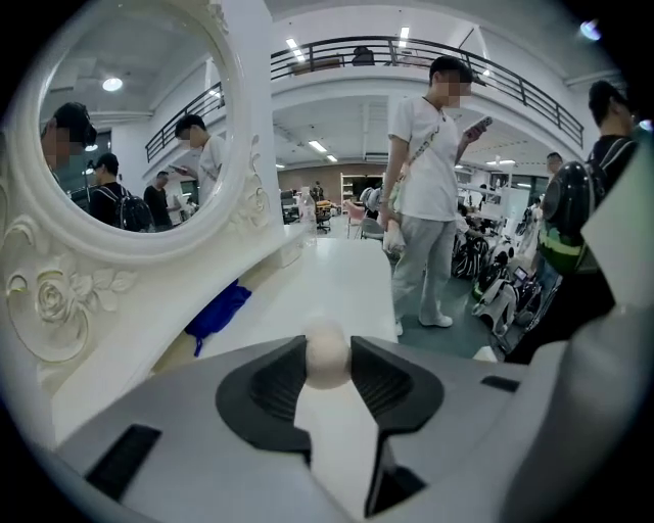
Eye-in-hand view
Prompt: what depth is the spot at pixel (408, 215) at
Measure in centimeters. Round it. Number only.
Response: 69

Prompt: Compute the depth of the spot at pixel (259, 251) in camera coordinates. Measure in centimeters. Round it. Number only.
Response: 35

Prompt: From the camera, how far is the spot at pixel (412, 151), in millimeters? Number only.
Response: 590

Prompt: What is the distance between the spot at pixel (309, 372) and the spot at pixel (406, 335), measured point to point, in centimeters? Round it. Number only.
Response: 123

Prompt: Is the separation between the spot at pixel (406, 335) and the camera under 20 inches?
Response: Nope

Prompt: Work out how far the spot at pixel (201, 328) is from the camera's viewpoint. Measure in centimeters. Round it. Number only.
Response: 23

